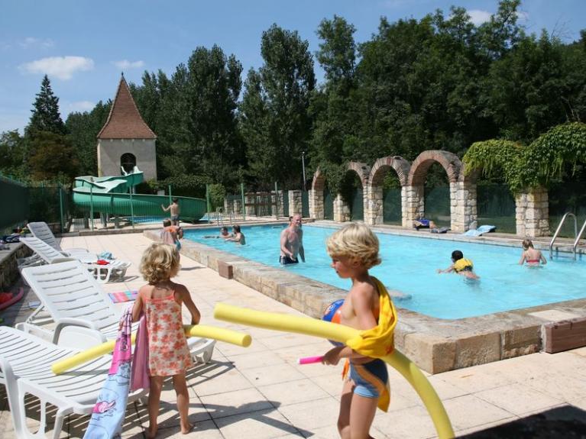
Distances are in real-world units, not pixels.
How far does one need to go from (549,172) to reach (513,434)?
50.5 feet

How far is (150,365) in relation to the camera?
10.8 feet

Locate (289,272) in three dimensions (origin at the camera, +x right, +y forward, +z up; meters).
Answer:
(-0.05, 8.35, -0.88)

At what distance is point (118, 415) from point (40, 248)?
6.93 metres

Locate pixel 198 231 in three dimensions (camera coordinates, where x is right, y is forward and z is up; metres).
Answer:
(-4.38, 23.69, -0.57)

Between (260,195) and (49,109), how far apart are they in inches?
1688

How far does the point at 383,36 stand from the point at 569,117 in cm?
1844

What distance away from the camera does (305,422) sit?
3.49m

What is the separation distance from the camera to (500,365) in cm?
444

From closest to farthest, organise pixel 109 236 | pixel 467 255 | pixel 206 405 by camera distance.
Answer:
pixel 206 405 < pixel 467 255 < pixel 109 236

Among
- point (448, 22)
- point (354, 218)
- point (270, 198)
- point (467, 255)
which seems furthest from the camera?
point (448, 22)

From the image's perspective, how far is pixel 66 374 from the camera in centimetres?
372

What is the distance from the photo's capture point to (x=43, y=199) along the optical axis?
67.8ft

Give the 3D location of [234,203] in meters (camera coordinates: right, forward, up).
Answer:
(-3.99, 35.16, 1.11)

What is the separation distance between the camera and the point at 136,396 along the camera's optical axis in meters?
3.50

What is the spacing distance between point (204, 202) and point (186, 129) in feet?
63.1

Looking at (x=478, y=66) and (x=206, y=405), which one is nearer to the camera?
(x=206, y=405)

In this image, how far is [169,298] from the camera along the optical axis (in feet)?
10.9

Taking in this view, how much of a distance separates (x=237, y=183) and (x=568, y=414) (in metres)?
43.9

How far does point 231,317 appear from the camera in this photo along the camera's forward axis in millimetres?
2072

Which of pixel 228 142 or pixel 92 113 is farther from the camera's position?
pixel 92 113

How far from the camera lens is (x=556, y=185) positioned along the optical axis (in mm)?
16144

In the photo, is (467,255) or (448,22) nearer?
(467,255)
